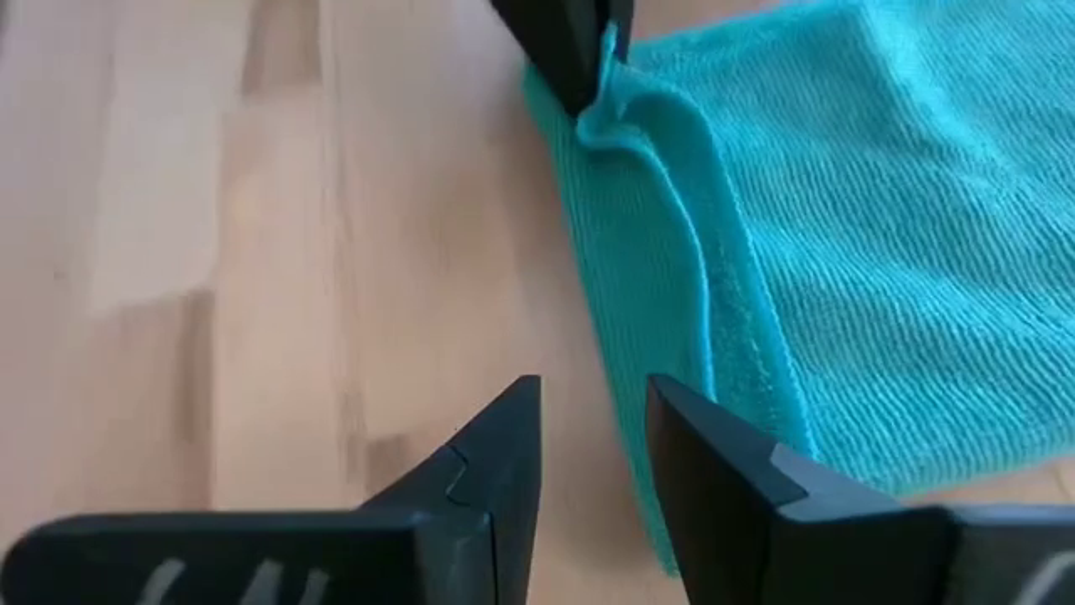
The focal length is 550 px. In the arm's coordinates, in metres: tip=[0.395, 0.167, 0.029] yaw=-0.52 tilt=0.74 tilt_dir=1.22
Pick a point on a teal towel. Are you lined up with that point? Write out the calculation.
Teal towel: pixel (815, 160)
Going straight down, the gripper lands at: (602, 425)
Error right in the image ≈ 0.063 m
Error up in the image ≈ 0.074 m
Image right, in the arm's axes = (cos(yaw), sin(yaw)) = (cos(-0.52), sin(-0.52)) = (0.868, -0.497)
Image up, in the arm's axes = (-sin(yaw), cos(yaw)) = (0.497, 0.868)
Move = error right * image right + error up * image up = 0.063 * (0.868, -0.497) + 0.074 * (0.497, 0.868) = (0.091, 0.033) m
Goal = tip + move = (0.395, 0.167) + (0.091, 0.033) = (0.486, 0.200) m
Distance to move = sqrt(0.091^2 + 0.033^2) = 0.097 m
Lined up (within 0.02 m)? 0.097 >= 0.02, so no
